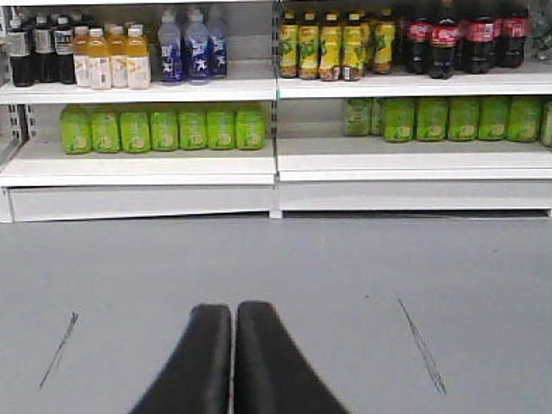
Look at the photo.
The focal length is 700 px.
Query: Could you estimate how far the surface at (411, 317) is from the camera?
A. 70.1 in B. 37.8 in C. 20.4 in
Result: A
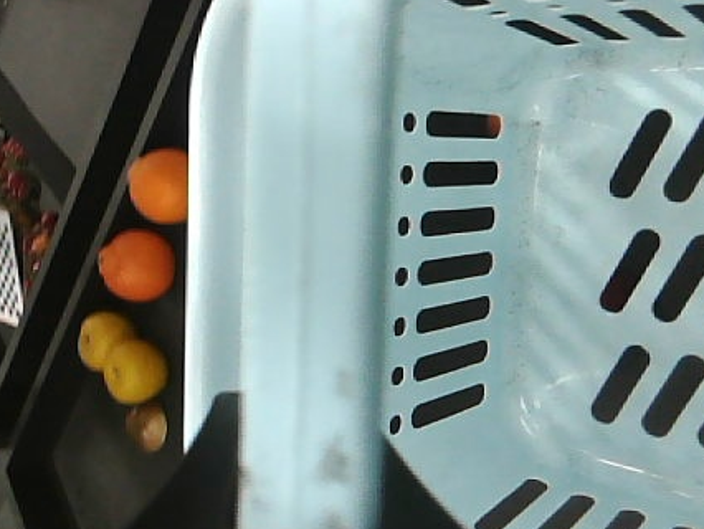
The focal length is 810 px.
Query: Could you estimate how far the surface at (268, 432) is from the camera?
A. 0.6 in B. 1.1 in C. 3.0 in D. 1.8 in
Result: C
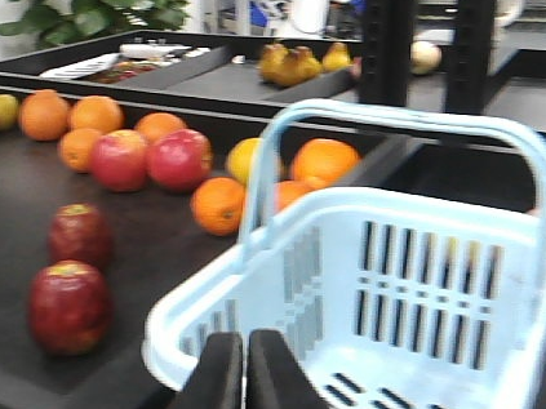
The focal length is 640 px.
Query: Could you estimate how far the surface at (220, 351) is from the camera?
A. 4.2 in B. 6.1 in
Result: A
